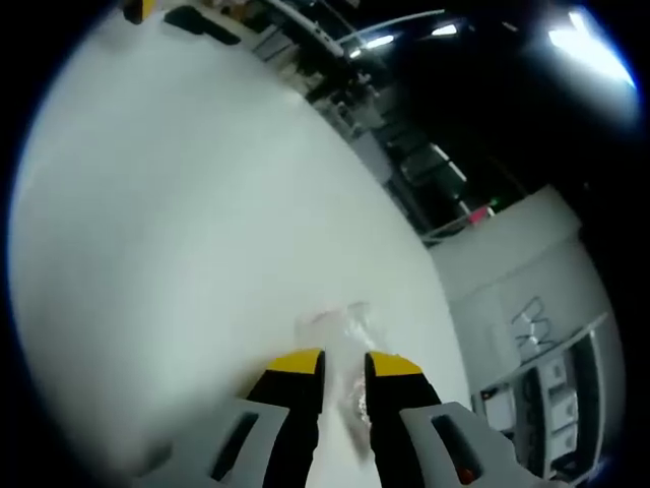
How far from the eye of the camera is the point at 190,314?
82 millimetres

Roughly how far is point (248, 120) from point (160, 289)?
218 millimetres

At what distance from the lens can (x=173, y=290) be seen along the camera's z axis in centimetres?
7.9

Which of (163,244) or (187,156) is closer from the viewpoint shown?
(163,244)

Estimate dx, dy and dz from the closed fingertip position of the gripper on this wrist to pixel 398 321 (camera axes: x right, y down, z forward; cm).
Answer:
(7.5, 4.7, 15.9)

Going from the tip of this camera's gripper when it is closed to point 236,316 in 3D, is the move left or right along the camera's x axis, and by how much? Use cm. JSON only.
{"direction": "left", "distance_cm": 6.8}

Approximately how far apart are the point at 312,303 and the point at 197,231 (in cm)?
10.0

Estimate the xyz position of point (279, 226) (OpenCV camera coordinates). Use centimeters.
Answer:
(-4.9, -2.1, 17.4)

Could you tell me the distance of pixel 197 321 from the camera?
0.083 m

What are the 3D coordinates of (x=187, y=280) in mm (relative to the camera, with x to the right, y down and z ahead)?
(-78, 15, 89)

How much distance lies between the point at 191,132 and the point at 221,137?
34 mm

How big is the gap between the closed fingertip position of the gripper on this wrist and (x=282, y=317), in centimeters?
4.9

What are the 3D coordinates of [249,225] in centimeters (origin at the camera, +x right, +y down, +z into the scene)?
(-6.5, -1.9, 14.4)

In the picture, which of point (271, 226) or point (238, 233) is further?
point (271, 226)

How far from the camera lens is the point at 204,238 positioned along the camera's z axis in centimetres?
10.8

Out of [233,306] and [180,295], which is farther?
[233,306]

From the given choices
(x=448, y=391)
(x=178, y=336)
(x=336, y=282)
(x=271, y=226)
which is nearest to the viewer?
(x=178, y=336)

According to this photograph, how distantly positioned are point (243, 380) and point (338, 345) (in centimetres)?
8.1

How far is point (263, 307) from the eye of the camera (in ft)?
0.403

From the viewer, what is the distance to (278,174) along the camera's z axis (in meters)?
0.208

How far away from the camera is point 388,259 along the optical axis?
37.6 cm

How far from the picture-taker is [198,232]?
0.106m

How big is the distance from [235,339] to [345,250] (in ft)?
0.577

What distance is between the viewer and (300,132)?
12.61 inches

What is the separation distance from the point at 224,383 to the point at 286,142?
28.0 centimetres

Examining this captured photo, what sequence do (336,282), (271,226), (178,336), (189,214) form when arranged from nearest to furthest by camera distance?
1. (178,336)
2. (189,214)
3. (271,226)
4. (336,282)

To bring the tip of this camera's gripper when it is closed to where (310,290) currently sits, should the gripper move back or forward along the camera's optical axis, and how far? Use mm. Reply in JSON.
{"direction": "forward", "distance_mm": 40}
